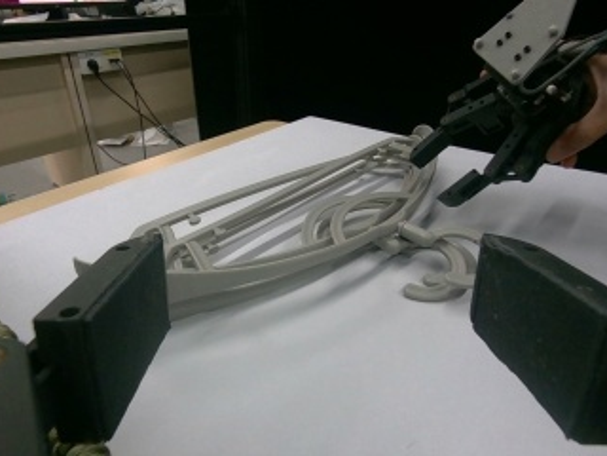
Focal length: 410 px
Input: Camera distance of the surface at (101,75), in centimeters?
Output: 153.2 cm.
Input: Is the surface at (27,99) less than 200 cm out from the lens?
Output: Yes.
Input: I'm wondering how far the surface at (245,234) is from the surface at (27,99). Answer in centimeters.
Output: 143.3 cm.
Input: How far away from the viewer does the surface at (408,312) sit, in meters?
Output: 0.294 m.
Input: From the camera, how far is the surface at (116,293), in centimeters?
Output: 7.3 cm.
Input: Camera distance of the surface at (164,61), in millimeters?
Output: 1694 mm.
